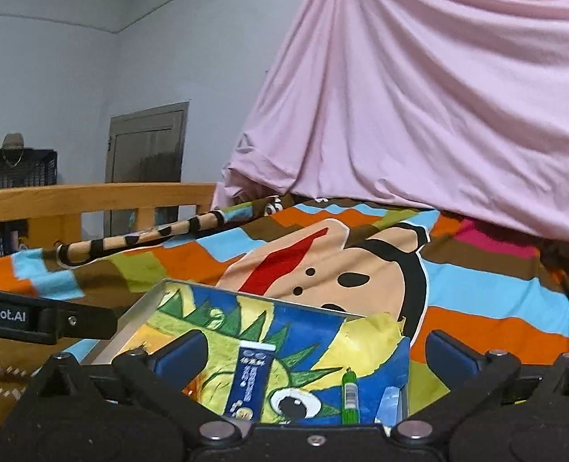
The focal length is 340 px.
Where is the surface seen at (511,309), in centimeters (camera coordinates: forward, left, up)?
(37.1, -30.5, -10.3)

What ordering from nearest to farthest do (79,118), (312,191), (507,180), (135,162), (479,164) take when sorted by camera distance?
(507,180) → (479,164) → (312,191) → (135,162) → (79,118)

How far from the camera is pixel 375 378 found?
357 millimetres

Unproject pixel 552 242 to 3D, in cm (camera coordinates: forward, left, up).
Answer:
(45.4, -46.6, -1.3)

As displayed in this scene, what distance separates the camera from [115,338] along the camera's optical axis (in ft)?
1.229

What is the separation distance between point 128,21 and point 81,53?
41.0cm

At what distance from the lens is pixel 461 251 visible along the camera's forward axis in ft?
1.588

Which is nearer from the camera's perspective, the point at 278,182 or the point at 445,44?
the point at 445,44

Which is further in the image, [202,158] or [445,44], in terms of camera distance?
[202,158]

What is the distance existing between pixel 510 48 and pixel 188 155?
1366mm

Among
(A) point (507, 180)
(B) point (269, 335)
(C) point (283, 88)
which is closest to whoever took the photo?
(B) point (269, 335)

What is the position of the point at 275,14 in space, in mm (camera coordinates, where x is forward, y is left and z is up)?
(1191, 61, 900)

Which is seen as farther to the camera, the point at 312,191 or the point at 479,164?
the point at 312,191

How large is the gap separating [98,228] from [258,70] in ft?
5.457

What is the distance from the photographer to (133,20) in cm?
190.7

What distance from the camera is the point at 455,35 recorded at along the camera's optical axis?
0.602m

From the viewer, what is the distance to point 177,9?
1597mm

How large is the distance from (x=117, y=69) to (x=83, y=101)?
337mm

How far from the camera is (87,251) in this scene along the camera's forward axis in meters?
0.529

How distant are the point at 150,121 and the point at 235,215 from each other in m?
1.317

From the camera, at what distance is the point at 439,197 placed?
0.583 m

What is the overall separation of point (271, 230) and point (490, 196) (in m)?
0.407

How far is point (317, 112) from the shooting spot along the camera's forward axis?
0.910 m
